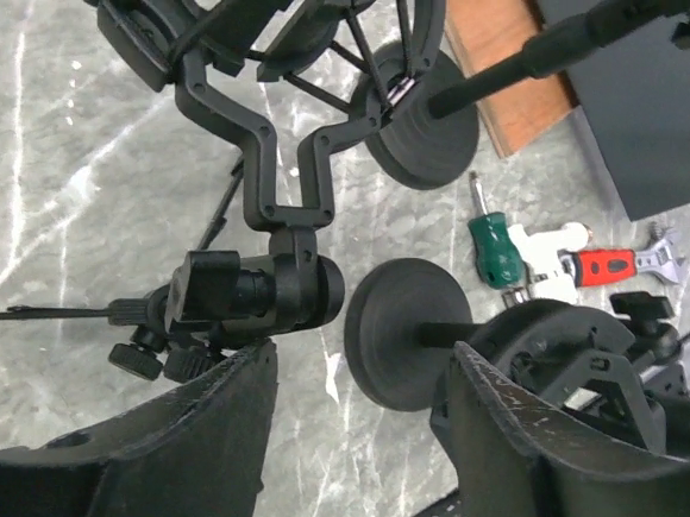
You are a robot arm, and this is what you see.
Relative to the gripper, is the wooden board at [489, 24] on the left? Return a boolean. False
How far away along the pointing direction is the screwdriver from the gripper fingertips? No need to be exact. Roughly 189 millimetres
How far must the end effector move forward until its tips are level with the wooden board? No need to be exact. Roughly 360 millimetres
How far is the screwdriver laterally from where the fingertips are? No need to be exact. Right by 96 millimetres
